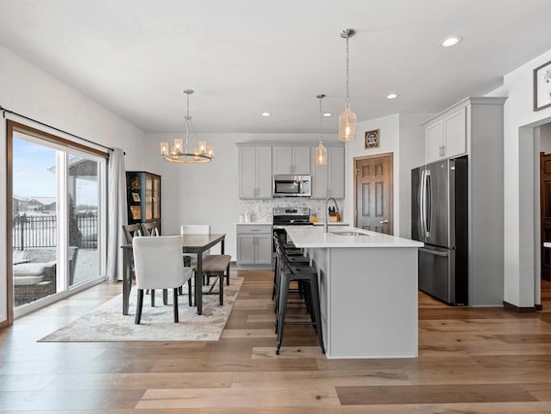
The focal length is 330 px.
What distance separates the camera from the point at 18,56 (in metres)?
3.28

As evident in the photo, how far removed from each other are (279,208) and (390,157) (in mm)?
2337

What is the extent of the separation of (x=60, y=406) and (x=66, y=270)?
2.80 metres

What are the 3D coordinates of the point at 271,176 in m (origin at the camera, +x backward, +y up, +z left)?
(-6.39, 0.57, 0.07)

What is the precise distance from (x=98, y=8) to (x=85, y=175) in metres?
2.88

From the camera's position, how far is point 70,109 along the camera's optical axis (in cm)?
413

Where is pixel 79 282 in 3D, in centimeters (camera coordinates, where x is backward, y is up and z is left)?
(-466, -105, 272)

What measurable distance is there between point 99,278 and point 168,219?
183 centimetres

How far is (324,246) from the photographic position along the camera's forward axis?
2.38 m

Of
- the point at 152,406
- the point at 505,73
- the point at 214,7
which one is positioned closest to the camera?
the point at 152,406

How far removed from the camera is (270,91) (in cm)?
423

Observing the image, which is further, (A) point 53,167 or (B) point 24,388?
(A) point 53,167

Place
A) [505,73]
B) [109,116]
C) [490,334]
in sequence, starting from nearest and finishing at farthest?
[490,334]
[505,73]
[109,116]

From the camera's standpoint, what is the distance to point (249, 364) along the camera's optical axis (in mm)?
2402

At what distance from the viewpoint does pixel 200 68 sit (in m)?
3.53

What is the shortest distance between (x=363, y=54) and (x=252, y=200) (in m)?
3.87

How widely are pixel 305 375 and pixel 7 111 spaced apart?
3485 millimetres

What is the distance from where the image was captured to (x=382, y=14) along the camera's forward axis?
2554 millimetres

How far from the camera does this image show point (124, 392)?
2050mm

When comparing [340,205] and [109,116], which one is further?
[340,205]

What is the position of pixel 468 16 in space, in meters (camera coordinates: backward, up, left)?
(-2.60, 1.49, -1.51)

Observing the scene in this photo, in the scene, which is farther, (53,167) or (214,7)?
(53,167)

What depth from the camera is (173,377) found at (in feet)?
7.30
